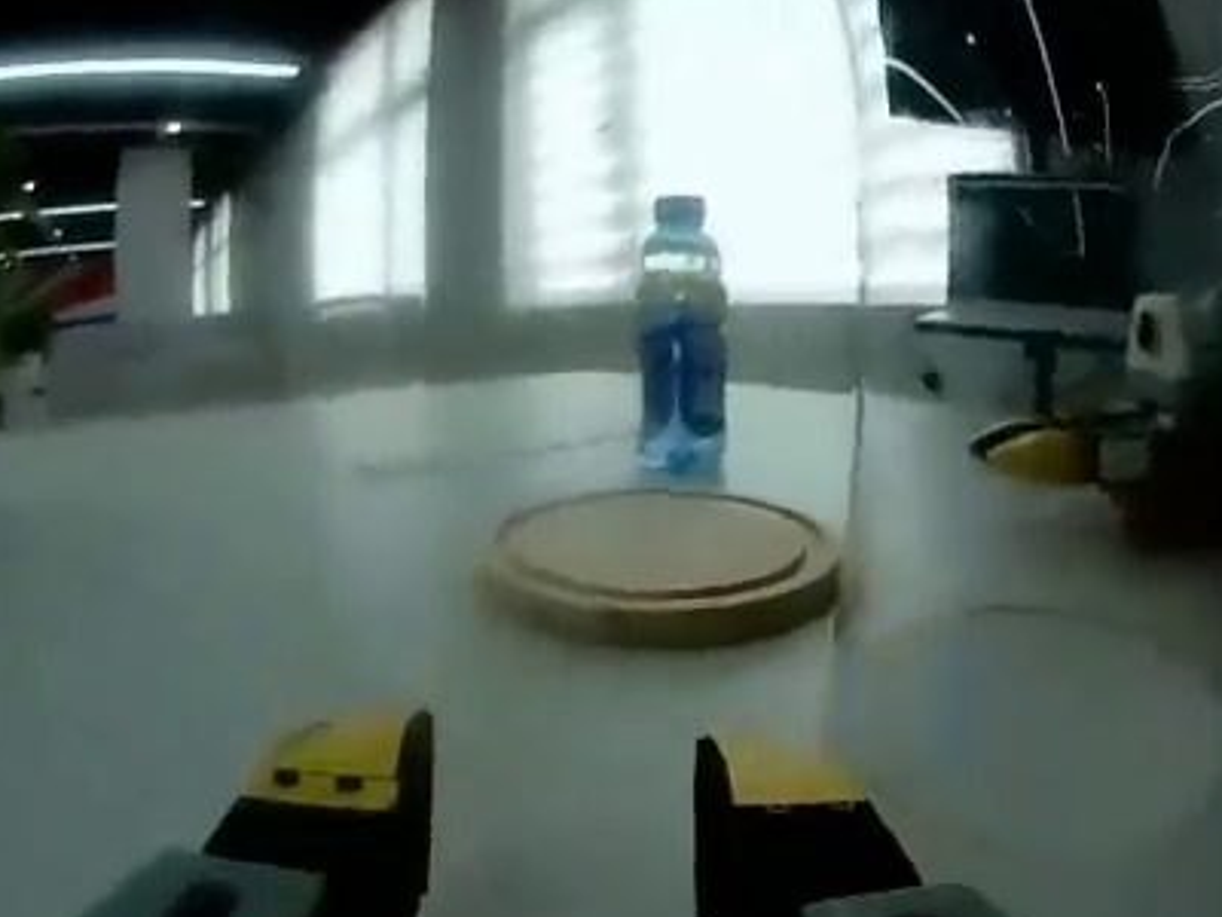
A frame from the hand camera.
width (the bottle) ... 6 cm
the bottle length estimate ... 22 cm
